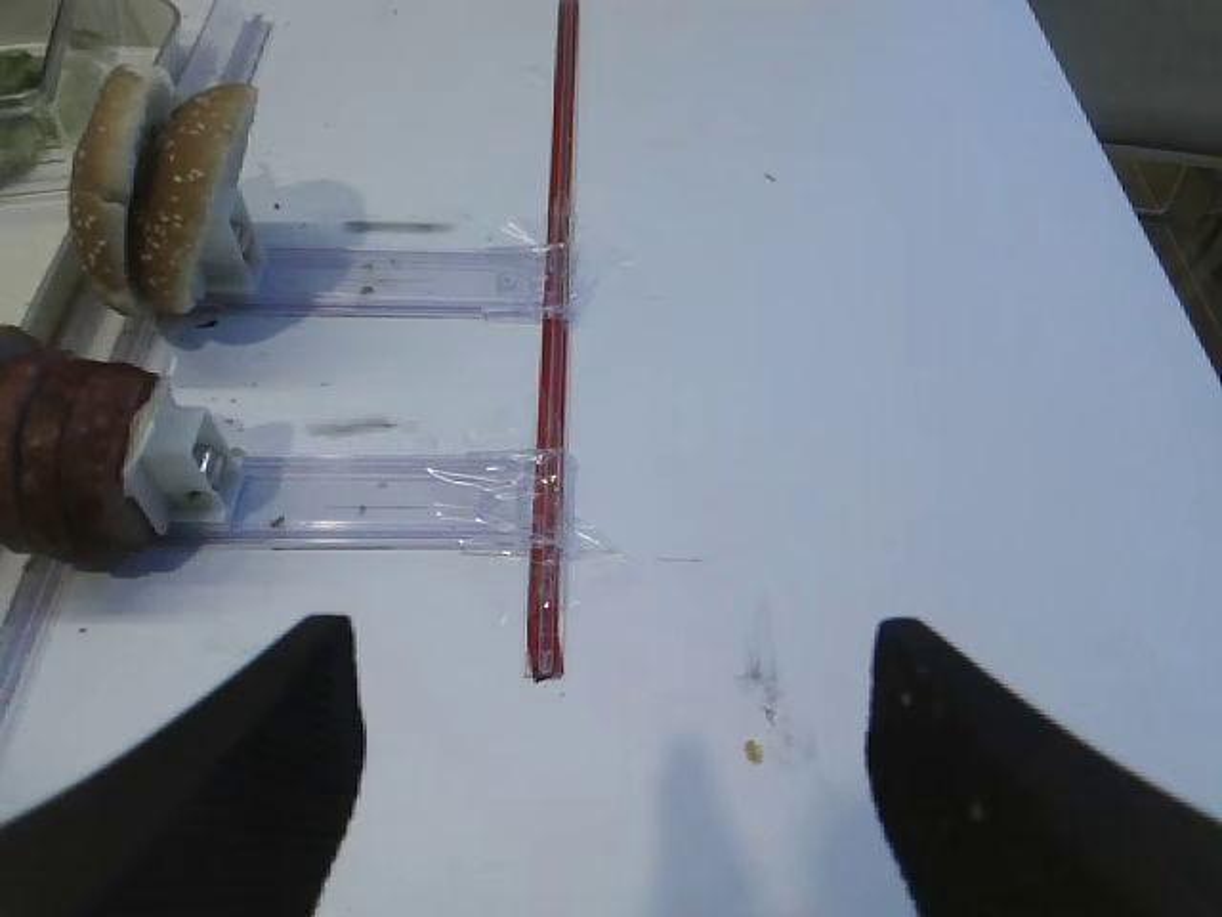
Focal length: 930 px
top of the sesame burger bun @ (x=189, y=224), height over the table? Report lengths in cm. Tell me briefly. Its top is 8.5 cm up.
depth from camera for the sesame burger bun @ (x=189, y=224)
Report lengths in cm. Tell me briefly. It's roughly 31.6 cm from the lens.
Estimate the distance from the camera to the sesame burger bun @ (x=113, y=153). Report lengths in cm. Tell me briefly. I'd say 30.5 cm.
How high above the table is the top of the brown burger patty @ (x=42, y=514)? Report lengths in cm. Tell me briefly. It reaches 6.1 cm.
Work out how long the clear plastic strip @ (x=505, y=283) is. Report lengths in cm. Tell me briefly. Around 11.8 cm long.
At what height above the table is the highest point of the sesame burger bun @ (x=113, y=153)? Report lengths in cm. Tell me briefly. It reaches 9.6 cm.
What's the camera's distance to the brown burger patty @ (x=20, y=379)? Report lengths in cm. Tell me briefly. That's 28.0 cm.
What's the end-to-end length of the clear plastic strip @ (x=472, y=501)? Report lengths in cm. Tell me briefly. 10.4 cm, roughly.
